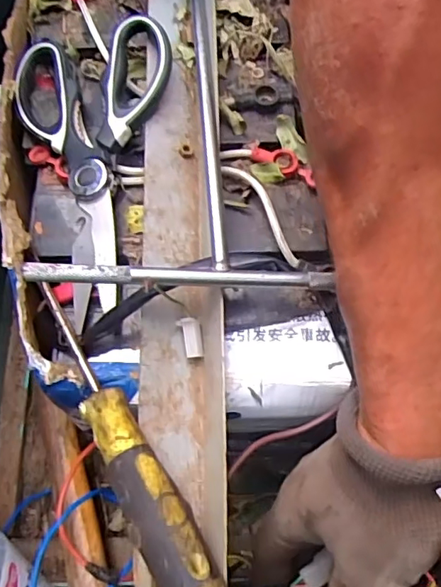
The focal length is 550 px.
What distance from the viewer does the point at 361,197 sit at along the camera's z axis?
8.29 inches

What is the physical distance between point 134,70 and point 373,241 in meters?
0.226

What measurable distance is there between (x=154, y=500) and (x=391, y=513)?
0.325 ft

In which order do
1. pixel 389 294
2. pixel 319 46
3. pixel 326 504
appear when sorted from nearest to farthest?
pixel 319 46, pixel 389 294, pixel 326 504

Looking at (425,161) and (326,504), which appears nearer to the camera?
(425,161)

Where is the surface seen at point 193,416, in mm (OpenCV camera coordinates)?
(-14, 61, 271)

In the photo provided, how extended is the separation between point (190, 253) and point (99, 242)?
50 mm

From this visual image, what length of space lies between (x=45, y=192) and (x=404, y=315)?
22.0cm

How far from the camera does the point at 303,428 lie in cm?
27.8

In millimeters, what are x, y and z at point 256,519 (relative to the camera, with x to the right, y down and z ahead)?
(27, 172, 414)

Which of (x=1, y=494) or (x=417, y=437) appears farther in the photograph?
(x=1, y=494)

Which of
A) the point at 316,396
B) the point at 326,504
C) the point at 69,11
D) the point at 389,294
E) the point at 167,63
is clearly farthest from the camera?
the point at 69,11

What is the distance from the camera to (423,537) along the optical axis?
8.91 inches

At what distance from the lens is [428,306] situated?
0.215 meters

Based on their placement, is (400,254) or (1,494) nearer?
(400,254)

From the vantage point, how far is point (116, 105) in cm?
31.6

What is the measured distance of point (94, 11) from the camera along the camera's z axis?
14.79 inches

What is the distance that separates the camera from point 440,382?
223 mm

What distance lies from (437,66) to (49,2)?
0.292 meters

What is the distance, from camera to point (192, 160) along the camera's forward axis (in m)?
0.322

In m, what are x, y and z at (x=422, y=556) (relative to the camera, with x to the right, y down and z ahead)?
(0.085, 0.111, 0.230)

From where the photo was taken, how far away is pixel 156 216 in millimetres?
301

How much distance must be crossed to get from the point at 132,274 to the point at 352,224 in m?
0.100
